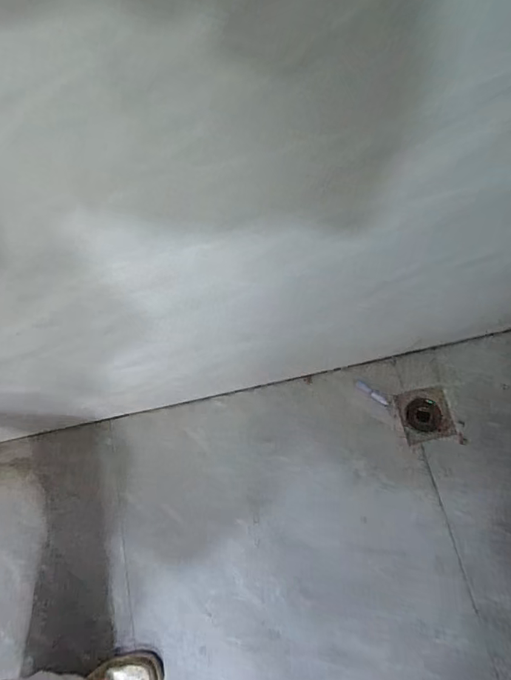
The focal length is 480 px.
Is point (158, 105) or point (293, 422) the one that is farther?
point (293, 422)

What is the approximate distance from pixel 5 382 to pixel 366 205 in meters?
0.524

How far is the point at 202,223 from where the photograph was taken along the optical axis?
40.4 cm

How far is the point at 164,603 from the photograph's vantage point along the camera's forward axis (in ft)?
2.767

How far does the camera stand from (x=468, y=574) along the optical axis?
849mm

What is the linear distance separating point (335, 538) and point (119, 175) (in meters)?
0.749

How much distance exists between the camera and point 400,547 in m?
0.859

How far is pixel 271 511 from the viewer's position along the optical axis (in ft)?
2.904

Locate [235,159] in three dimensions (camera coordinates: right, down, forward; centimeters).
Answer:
(-1.4, -12.7, 33.9)

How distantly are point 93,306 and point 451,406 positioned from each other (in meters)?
0.730

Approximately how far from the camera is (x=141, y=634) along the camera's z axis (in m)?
0.820

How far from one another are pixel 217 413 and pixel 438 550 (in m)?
0.473

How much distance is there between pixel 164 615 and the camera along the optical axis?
836 millimetres

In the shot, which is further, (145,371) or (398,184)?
(145,371)

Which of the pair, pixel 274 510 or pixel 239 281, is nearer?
pixel 239 281

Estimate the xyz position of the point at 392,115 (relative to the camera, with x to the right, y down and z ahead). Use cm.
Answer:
(9.4, -15.4, 33.1)

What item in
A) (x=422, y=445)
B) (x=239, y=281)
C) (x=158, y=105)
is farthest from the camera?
(x=422, y=445)

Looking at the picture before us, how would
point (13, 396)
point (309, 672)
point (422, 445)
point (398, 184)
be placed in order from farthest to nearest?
point (422, 445) → point (309, 672) → point (13, 396) → point (398, 184)

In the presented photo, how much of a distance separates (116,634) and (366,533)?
461 millimetres

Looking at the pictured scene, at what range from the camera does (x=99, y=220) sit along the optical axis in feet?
1.236

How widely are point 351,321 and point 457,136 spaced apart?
0.401 meters

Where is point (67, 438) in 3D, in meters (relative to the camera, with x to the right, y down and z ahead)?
(-0.371, 0.194, 0.950)

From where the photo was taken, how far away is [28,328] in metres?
0.521
